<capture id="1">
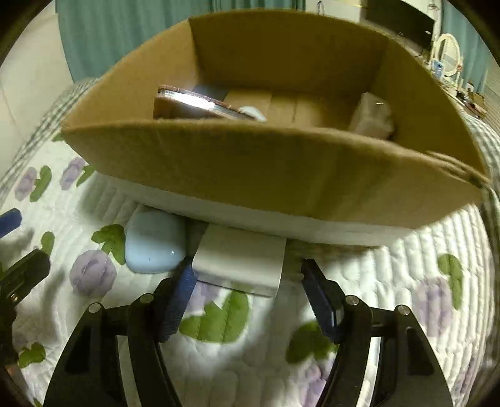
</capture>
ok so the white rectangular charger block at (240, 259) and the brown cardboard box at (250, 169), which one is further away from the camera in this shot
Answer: The white rectangular charger block.
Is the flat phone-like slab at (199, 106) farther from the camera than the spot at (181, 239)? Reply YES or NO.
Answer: NO.
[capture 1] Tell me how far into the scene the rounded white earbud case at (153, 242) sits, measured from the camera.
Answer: About 4.9 in.
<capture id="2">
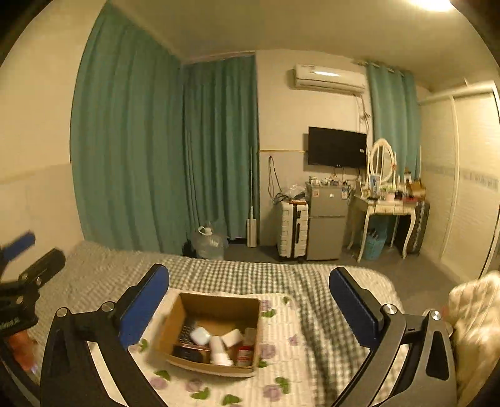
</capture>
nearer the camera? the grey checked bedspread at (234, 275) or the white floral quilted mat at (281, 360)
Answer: The white floral quilted mat.
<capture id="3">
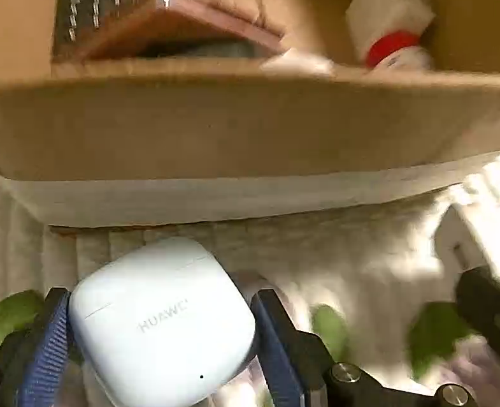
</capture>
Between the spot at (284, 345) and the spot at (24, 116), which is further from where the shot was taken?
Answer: The spot at (284, 345).
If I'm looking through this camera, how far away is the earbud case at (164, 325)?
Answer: About 3.9 in.
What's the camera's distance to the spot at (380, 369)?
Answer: About 5.9 in.
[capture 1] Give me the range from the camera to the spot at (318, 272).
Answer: About 3.9 in.
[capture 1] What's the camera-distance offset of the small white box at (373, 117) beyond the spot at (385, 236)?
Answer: About 1.4 in.
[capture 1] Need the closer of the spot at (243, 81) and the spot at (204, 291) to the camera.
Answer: The spot at (204, 291).
